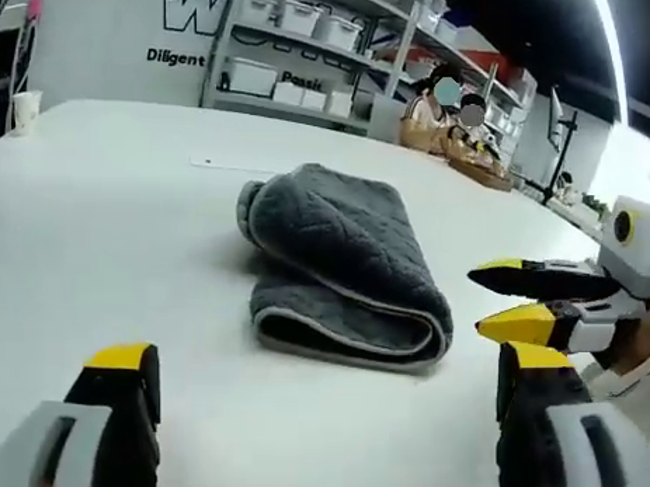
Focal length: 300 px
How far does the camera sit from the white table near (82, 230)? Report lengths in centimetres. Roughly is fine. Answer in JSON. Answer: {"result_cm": 22}
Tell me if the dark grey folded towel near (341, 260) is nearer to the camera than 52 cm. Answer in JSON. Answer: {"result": true}
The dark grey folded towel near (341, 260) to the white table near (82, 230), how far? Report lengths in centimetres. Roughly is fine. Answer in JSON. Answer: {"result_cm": 25}
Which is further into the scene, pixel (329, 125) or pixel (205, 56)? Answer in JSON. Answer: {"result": "pixel (329, 125)"}
